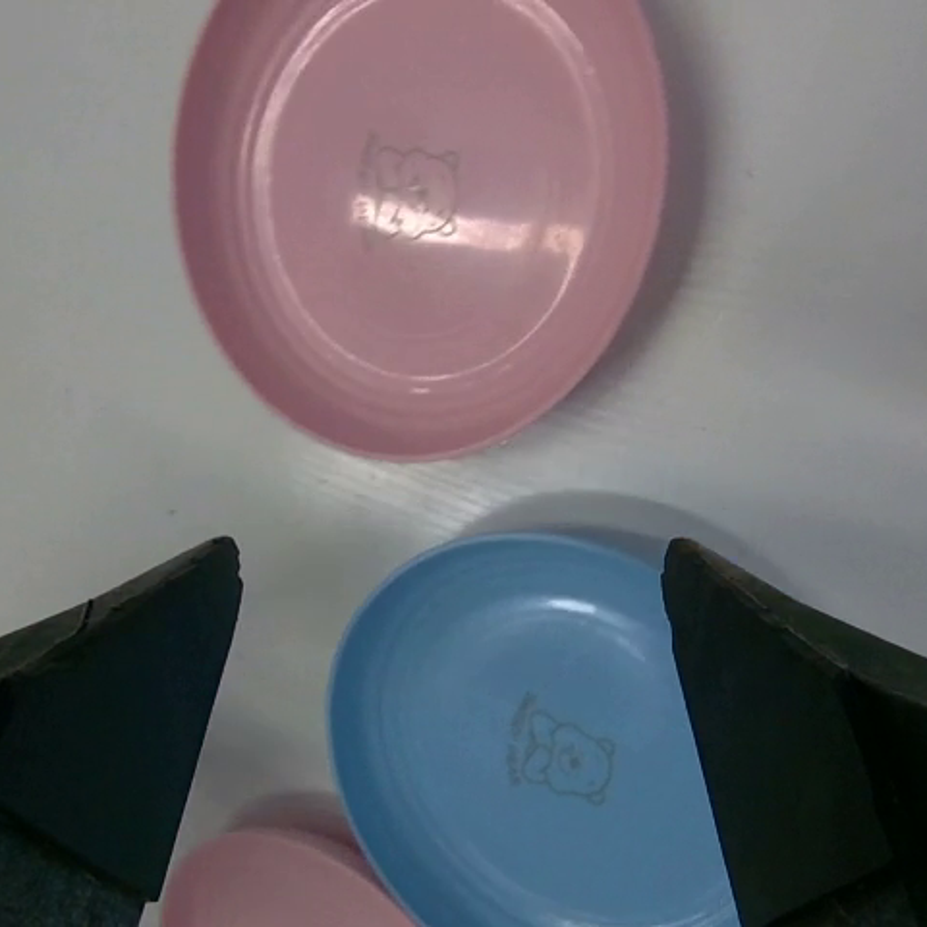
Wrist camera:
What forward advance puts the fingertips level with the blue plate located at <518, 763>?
2.3 centimeters.

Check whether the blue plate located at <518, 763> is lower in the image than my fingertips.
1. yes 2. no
1.

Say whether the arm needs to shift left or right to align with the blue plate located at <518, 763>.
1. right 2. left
1.

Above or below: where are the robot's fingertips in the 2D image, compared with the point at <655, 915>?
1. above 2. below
1.

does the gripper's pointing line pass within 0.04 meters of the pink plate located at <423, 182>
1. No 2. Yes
2.

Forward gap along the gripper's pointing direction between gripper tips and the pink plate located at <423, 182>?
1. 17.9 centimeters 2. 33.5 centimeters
1.

